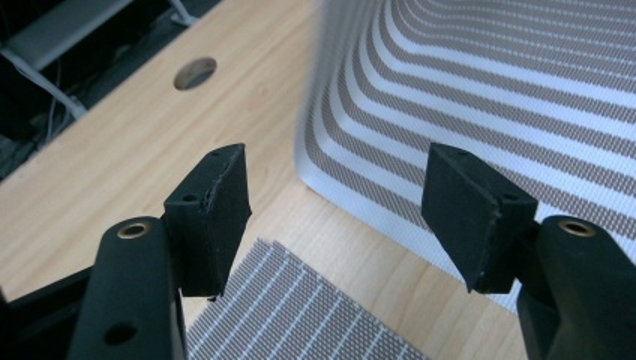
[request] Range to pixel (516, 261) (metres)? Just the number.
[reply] 0.07
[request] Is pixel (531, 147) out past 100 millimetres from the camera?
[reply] Yes.
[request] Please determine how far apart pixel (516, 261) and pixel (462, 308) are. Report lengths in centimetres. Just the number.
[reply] 9
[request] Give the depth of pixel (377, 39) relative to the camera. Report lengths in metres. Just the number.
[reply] 0.28
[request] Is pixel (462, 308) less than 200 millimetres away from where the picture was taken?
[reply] Yes.
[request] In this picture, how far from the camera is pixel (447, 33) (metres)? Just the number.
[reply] 0.26
